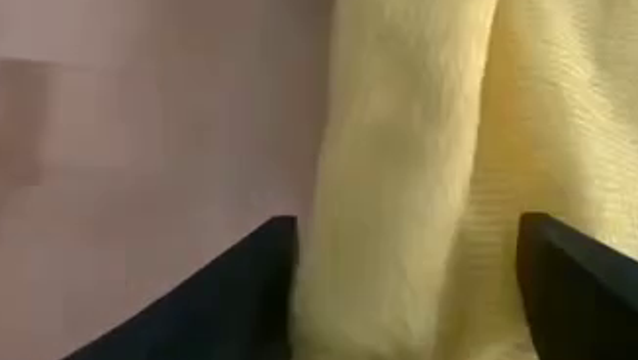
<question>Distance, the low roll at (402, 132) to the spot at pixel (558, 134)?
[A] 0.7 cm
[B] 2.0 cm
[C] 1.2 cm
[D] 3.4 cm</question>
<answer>[D]</answer>
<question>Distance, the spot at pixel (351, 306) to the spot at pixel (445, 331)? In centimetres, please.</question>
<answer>1.8 cm</answer>
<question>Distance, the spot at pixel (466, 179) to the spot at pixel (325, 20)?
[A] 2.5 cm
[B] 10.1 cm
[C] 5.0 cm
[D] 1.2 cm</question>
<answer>[C]</answer>
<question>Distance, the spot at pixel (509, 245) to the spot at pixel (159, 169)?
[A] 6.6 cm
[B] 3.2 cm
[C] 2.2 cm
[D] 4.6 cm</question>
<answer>[A]</answer>
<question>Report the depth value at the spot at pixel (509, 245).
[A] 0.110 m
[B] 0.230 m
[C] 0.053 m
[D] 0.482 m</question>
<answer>[A]</answer>
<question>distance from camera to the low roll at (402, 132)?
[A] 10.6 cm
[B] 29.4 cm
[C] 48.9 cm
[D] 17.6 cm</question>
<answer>[A]</answer>
